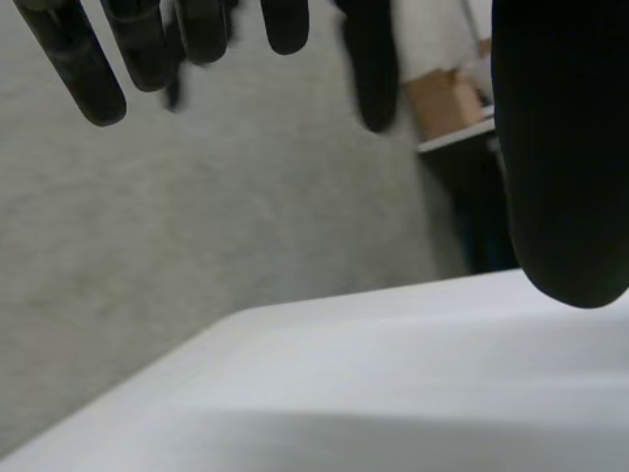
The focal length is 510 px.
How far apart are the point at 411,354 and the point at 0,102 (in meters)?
0.633

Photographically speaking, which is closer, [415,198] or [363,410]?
[363,410]

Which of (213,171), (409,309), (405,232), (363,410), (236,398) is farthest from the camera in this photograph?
(405,232)

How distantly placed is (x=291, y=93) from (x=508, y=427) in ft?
3.319

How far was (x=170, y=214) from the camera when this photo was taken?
877 mm

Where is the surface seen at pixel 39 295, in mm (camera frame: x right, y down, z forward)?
(-373, 81, 680)

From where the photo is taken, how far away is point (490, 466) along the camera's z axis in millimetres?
306

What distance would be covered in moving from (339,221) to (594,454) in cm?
100.5

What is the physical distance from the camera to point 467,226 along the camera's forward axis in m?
1.933

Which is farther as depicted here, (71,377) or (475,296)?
(71,377)

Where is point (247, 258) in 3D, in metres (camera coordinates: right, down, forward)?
(-0.132, 0.044, 1.003)

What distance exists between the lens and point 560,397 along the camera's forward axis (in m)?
0.348

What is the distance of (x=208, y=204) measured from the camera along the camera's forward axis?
0.949 metres

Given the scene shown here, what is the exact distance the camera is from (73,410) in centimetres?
68.8

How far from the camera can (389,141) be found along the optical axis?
157.0 cm

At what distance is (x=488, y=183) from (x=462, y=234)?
204 millimetres

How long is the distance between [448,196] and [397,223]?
42.9 cm

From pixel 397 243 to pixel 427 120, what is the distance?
45.5 centimetres

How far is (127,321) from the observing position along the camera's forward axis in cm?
77.7

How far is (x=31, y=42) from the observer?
28.81 inches

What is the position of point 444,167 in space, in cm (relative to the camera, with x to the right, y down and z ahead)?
(47.2, -25.1, 187.8)

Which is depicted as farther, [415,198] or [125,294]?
[415,198]

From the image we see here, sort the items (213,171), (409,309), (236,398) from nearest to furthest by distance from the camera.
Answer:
(236,398) → (409,309) → (213,171)
